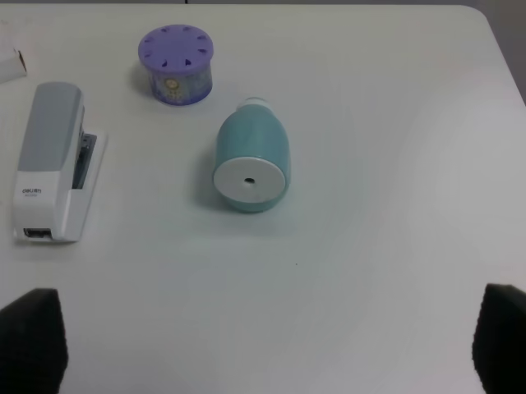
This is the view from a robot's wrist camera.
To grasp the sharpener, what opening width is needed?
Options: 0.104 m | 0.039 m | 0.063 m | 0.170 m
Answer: 0.063 m
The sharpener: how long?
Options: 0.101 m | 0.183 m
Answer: 0.101 m
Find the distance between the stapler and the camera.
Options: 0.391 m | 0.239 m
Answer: 0.391 m
